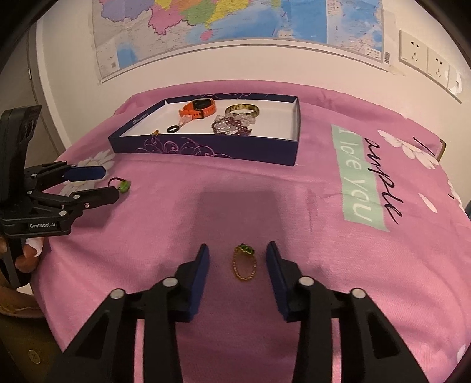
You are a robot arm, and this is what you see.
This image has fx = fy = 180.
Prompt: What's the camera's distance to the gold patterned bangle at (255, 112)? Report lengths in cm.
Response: 28.1 cm

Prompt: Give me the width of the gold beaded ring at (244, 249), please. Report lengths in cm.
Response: 1.7 cm

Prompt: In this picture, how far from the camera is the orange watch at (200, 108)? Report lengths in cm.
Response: 32.9 cm

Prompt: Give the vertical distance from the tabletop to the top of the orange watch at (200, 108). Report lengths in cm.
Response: 2.8 cm

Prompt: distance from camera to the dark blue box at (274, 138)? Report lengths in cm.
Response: 17.3 cm

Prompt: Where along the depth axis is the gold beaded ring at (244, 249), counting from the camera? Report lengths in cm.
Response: 12.3 cm

